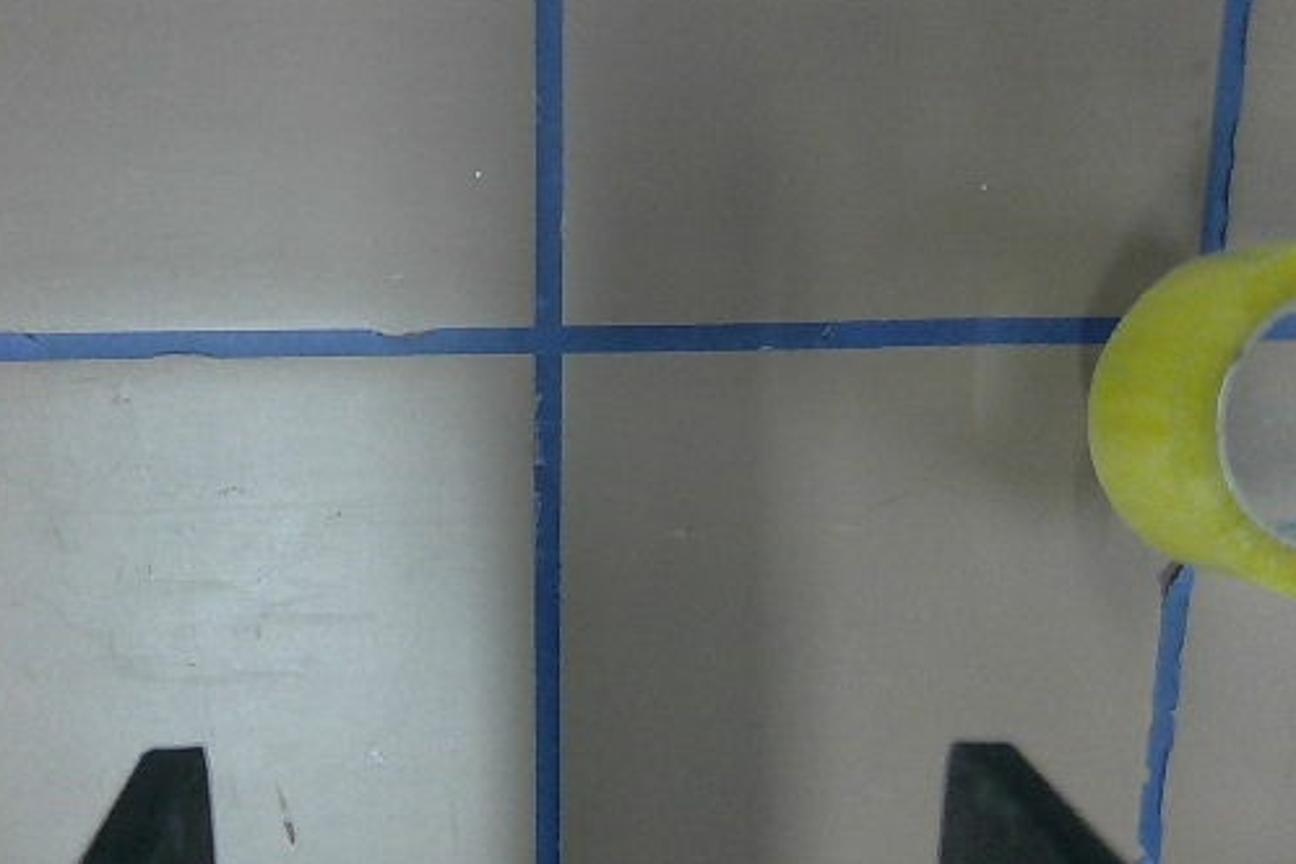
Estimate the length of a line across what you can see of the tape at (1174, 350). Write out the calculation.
Real size ≈ 10.2 cm
Edges: (1193, 261), (1193, 563)
Size in the image = 563 - 261 = 302 px
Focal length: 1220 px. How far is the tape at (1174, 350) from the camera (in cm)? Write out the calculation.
Distance from the camera = focal length × real size / size in the image = 1220 × 10.2 / 302 = 41.2 cm
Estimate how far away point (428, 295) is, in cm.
44.1
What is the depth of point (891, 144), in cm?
43.2
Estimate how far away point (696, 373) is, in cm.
44.7
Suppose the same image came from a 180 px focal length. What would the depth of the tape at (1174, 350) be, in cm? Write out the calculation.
Distance from the camera = focal length × real size / size in the image = 180 × 10.2 / 302 = 6.1 cm
